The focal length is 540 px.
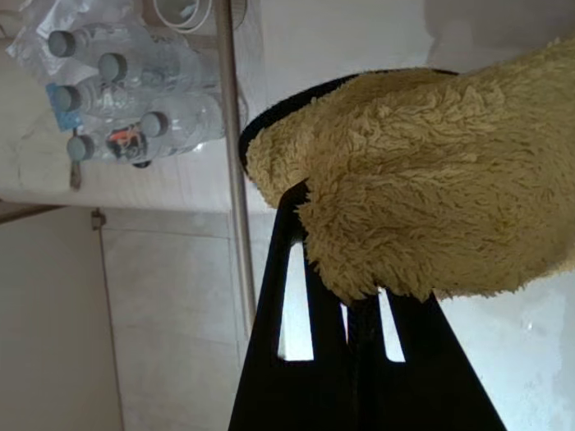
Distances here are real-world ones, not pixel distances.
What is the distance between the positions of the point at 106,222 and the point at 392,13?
151.4 cm

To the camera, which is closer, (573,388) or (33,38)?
(573,388)

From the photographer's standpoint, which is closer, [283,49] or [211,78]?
[283,49]

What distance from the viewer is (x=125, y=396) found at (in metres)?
1.736

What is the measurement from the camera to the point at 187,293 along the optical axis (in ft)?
5.170

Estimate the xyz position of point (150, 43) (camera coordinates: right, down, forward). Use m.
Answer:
(-0.186, -0.233, 0.723)

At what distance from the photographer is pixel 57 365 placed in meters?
1.500

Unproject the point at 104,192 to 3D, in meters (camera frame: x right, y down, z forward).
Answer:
(-0.363, -0.046, 1.054)

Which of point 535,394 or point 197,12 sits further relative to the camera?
point 197,12

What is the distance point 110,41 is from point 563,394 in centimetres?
63.2

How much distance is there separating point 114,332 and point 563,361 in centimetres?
161.1

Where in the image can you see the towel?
(496,174)

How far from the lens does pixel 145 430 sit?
172.2cm

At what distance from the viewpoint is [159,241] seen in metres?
1.600

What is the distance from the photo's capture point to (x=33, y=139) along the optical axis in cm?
107.0

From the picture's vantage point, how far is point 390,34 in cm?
33.6

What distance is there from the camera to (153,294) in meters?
1.635

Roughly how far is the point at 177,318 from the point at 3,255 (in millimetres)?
507
